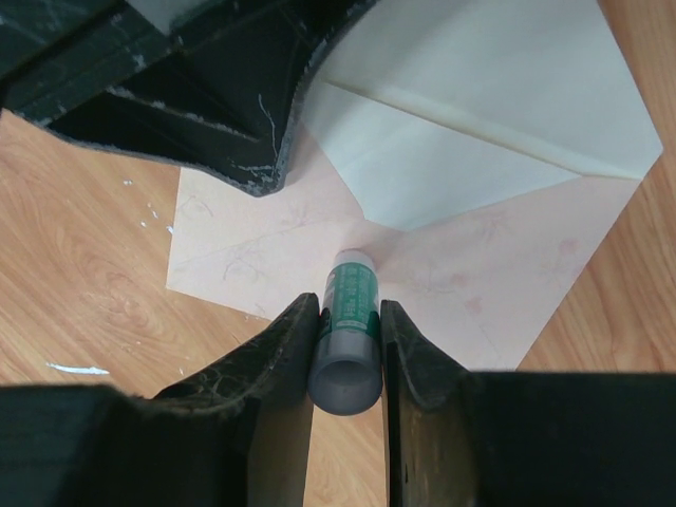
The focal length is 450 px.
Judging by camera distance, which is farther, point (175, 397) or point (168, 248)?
point (168, 248)

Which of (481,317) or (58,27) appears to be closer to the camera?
(58,27)

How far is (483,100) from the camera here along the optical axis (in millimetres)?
149

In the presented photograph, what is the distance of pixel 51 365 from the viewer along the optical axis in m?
0.243

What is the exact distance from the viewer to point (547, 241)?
0.563ft

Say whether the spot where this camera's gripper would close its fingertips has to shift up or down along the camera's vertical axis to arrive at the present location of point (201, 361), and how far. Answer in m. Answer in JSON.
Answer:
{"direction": "down", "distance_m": 0.036}

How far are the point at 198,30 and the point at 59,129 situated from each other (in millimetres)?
51

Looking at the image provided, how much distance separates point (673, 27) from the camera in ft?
0.429

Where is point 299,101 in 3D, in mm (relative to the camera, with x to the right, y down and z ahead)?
(-9, -38, 115)

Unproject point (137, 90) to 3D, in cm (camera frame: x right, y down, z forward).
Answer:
(-4.3, -3.5, 10.0)

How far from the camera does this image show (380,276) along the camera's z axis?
189 mm

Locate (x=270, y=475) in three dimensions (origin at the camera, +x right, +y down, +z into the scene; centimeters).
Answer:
(-1.1, 3.9, 7.9)

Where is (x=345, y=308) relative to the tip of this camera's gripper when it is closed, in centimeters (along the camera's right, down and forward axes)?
(-0.1, 0.0, -1.2)

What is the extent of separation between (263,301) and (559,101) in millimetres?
141

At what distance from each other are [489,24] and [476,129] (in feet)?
0.108

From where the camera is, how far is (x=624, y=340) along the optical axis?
19.0 centimetres

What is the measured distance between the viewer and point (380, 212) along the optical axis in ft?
0.573

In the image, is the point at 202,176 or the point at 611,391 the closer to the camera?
the point at 611,391

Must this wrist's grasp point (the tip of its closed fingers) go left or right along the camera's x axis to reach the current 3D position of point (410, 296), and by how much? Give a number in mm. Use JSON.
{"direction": "right", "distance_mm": 27}

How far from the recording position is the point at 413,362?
0.291ft

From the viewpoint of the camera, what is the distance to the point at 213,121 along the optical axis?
119 mm

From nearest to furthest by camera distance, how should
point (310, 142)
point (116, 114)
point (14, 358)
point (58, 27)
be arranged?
point (58, 27) → point (116, 114) → point (310, 142) → point (14, 358)

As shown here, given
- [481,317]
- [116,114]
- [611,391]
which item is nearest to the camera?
[611,391]

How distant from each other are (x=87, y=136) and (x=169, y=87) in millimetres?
23

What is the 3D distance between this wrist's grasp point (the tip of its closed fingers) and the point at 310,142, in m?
0.061

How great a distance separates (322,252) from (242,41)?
0.099 metres
